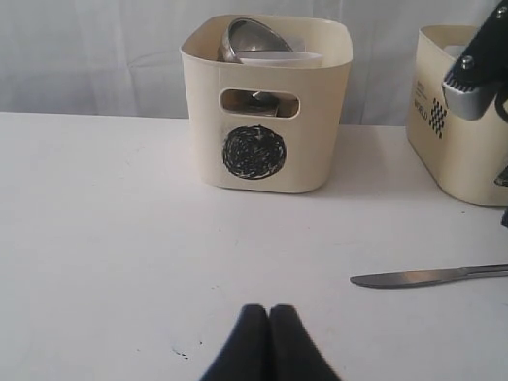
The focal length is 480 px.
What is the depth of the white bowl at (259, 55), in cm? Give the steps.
Physical size ≈ 11.9 cm
Edge pixels: (237, 57), (321, 60)
Apparent size = sqrt((321 - 237)^2 + (60 - 57)^2) = 84 px
Distance = focal length * physical size / apparent size = 480 * 11.9 / 84 = 68.0 cm
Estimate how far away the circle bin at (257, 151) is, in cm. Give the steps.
Physical size ≈ 18.7 cm
Edge pixels: (187, 98), (341, 108)
Apparent size = sqrt((341 - 187)^2 + (108 - 98)^2) = 154 px
Distance = focal length * physical size / apparent size = 480 * 18.7 / 154 = 58.3 cm
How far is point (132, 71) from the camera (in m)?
0.88
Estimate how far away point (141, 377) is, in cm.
34.7
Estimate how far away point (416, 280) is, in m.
0.45
